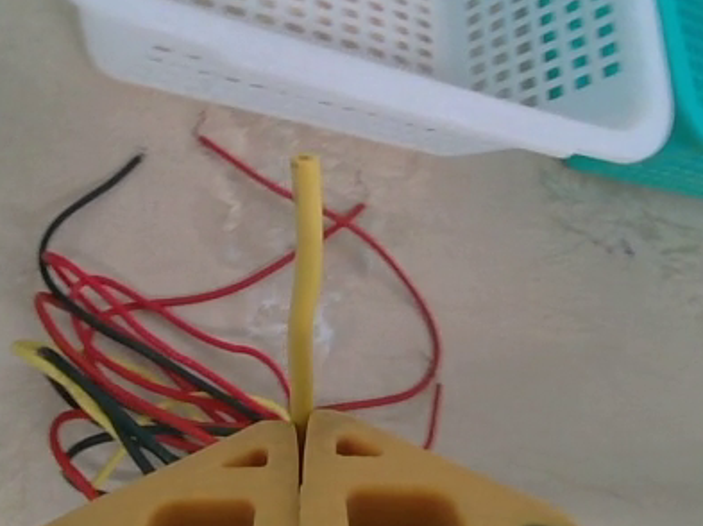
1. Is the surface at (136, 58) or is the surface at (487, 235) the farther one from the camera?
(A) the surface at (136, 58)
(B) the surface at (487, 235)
(B) the surface at (487, 235)
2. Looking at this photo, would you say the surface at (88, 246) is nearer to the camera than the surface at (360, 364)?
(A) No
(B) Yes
(B) Yes
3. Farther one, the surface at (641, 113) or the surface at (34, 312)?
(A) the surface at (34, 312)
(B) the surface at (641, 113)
(B) the surface at (641, 113)
